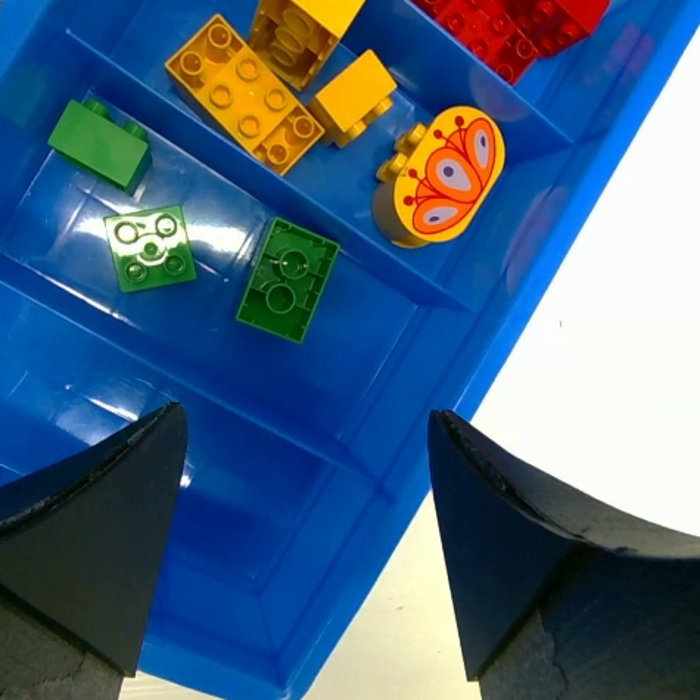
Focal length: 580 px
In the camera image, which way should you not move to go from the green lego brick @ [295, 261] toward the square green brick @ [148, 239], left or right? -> right
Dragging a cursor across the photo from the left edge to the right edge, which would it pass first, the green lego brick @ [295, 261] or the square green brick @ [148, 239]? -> the square green brick
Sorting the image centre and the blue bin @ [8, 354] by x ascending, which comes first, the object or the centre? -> the object
